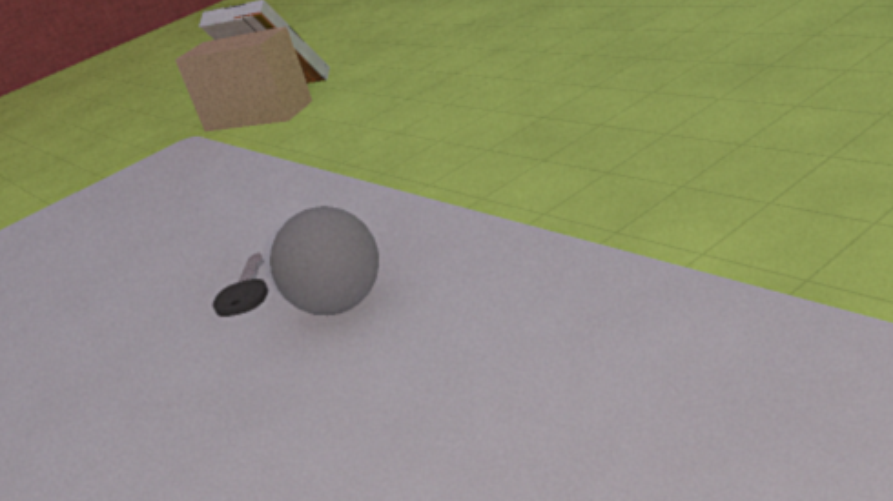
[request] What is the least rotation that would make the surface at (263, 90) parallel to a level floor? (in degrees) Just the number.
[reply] 90
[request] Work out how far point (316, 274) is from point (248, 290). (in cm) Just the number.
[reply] 6.4
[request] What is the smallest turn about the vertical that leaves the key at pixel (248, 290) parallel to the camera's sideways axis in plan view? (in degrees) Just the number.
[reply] 88
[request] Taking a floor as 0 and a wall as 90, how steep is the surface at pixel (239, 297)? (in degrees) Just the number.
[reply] 2
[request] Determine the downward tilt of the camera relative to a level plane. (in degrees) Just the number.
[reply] 27
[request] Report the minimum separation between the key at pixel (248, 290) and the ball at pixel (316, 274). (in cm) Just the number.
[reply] 2.3
